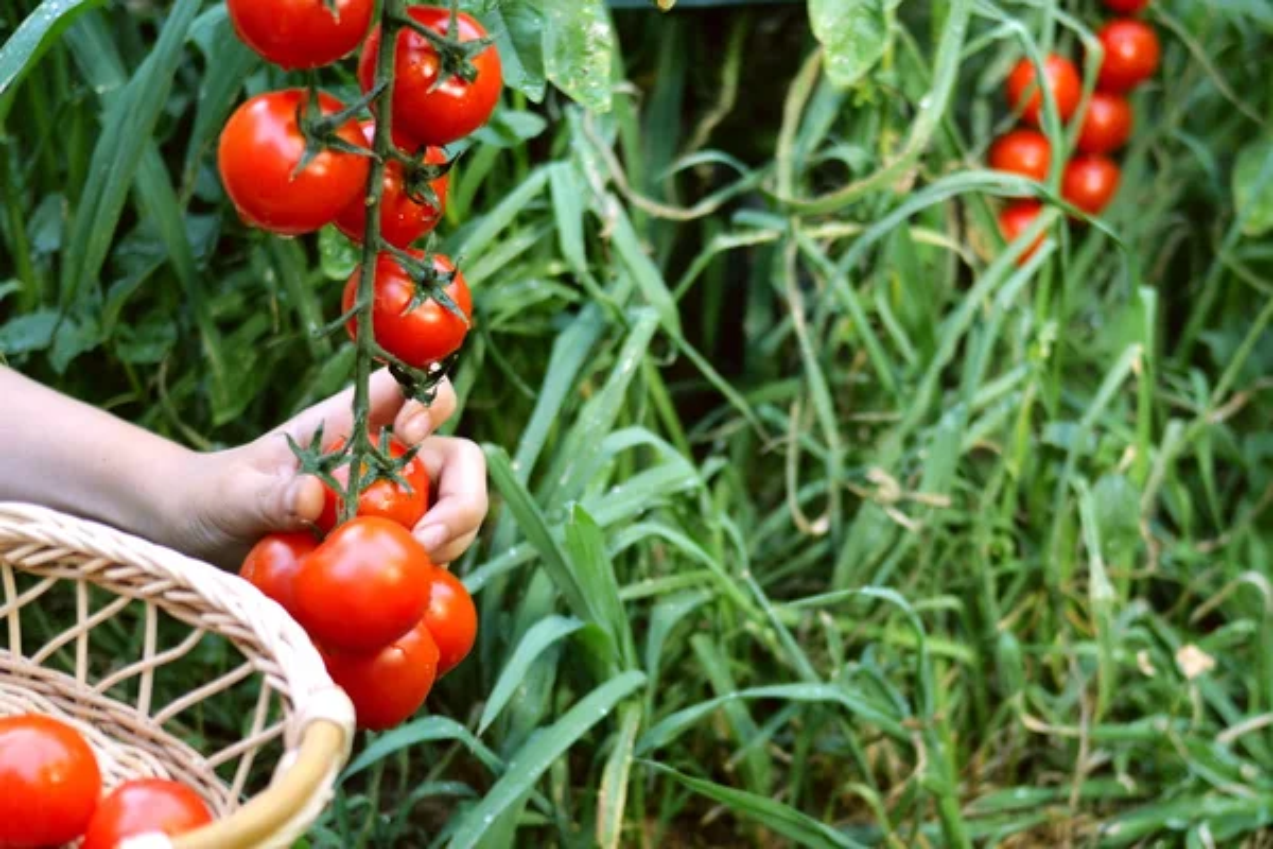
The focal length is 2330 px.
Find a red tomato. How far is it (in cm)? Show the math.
Position in the image: (276, 162)
Edge pixels: (230, 119), (342, 209)
Size in pixels = sqrt((342 - 230)^2 + (209 - 119)^2) = 144 px
Actual size ≈ 4.3 cm
Distance from the camera = focal length * actual size / size in pixels = 2330 * 4.3 / 144 = 69.6 cm
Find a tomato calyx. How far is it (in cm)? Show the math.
Position in the image: (344, 459)
Edge pixels: (295, 457), (408, 465)
Size in pixels = sqrt((408 - 295)^2 + (465 - 457)^2) = 113 px
Actual size ≈ 3.6 cm
Distance from the camera = focal length * actual size / size in pixels = 2330 * 3.6 / 113 = 74.2 cm
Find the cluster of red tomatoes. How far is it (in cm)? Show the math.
Position in the image: (372, 597)
Edge pixels: (334, 446), (416, 709)
Size in pixels = sqrt((416 - 334)^2 + (709 - 446)^2) = 275 px
Actual size ≈ 8.9 cm
Distance from the camera = focal length * actual size / size in pixels = 2330 * 8.9 / 275 = 75.4 cm
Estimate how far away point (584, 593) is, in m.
1.033
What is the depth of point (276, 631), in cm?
73.0
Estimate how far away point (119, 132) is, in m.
1.054
